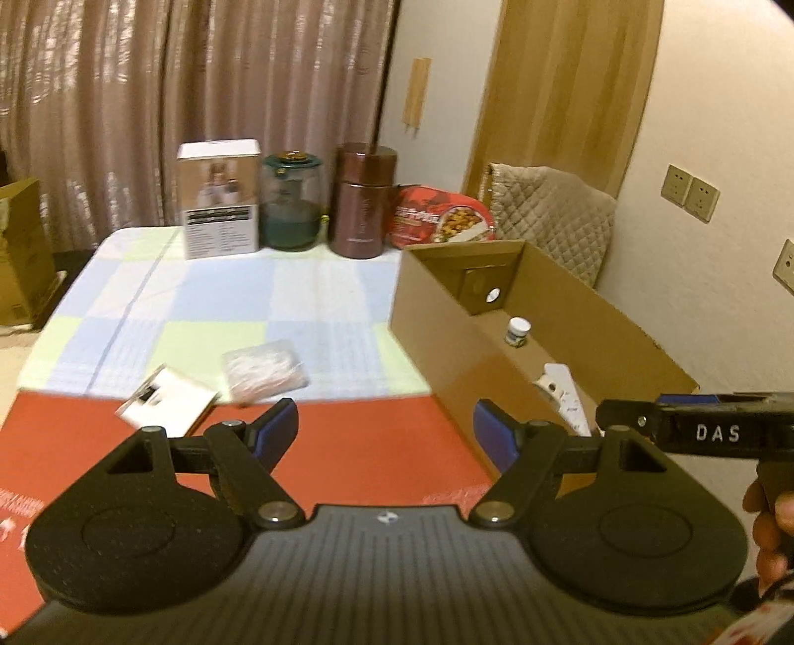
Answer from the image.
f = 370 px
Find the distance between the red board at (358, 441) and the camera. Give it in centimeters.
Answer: Along the camera's viewing axis, the red board at (358, 441) is 36.3 centimeters out.
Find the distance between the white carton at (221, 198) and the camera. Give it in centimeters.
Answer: Along the camera's viewing axis, the white carton at (221, 198) is 54.1 centimeters out.
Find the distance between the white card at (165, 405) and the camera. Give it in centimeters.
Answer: Along the camera's viewing axis, the white card at (165, 405) is 34.5 centimeters out.
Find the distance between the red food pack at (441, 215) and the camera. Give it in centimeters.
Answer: Along the camera's viewing axis, the red food pack at (441, 215) is 67.4 centimeters out.
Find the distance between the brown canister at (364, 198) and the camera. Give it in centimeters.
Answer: Along the camera's viewing axis, the brown canister at (364, 198) is 60.6 centimeters out.
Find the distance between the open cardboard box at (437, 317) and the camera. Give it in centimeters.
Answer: Along the camera's viewing axis, the open cardboard box at (437, 317) is 39.3 centimeters out.
